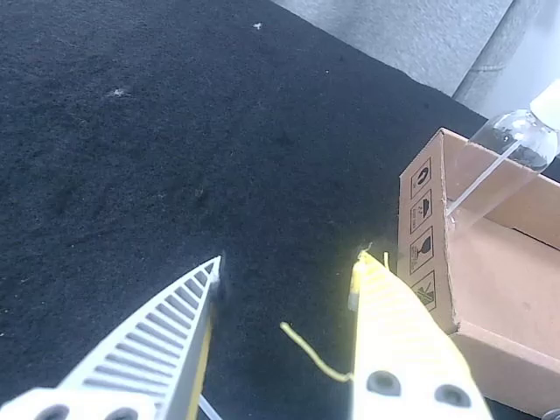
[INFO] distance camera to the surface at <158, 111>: 29 cm
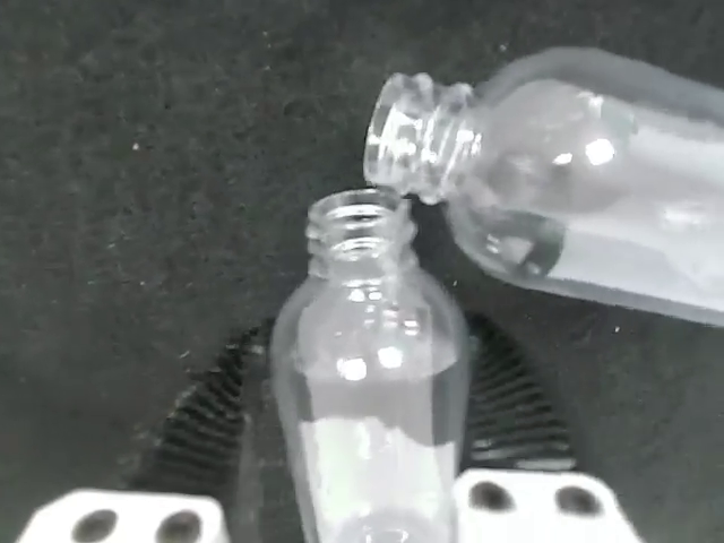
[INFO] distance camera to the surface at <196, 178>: 11 cm
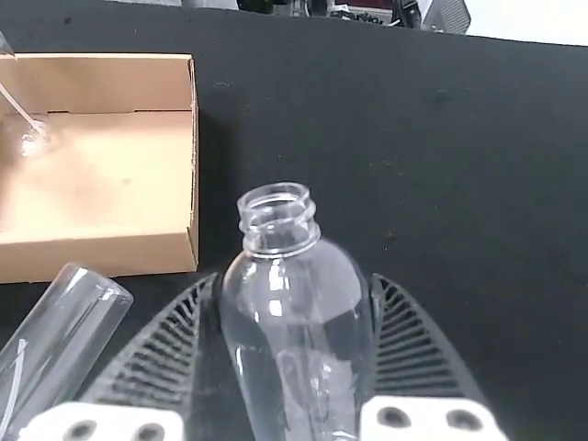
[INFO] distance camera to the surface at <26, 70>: 28 cm
